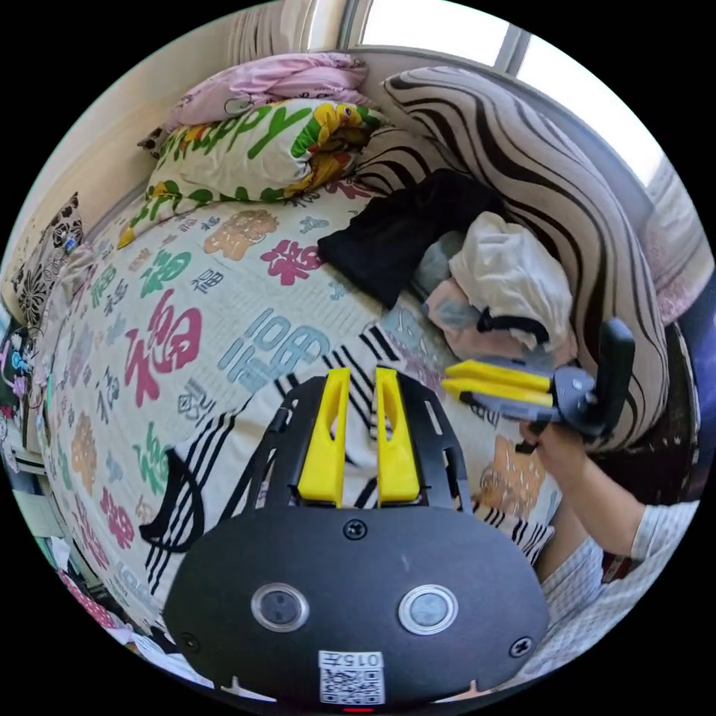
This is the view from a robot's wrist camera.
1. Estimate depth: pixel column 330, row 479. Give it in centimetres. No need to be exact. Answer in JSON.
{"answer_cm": 6}
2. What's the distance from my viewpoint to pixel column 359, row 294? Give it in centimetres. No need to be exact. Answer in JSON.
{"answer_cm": 34}
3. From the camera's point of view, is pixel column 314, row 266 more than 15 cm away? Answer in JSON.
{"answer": true}
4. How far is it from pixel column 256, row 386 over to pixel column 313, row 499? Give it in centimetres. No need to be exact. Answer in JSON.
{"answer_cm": 24}
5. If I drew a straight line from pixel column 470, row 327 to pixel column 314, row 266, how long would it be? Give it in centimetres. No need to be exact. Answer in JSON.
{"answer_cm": 29}
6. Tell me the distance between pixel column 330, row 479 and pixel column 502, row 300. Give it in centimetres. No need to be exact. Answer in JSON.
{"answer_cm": 27}
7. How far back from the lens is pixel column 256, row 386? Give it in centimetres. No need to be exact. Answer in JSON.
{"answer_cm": 27}
